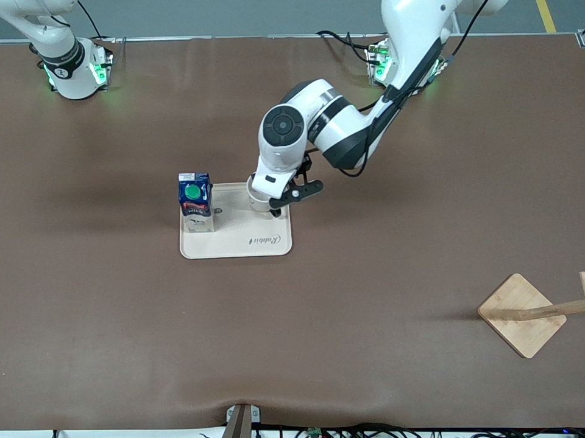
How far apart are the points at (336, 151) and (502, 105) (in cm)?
89.8
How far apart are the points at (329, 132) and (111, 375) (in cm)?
77.5
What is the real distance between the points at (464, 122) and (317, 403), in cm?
93.5
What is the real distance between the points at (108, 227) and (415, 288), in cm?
85.2
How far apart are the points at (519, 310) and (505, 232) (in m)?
0.212
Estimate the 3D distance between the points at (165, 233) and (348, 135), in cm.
62.0
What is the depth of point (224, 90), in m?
1.277
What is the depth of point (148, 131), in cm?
123.7
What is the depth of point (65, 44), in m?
1.111
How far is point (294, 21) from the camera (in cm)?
241.1
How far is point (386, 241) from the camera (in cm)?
109.6
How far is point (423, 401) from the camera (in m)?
0.958
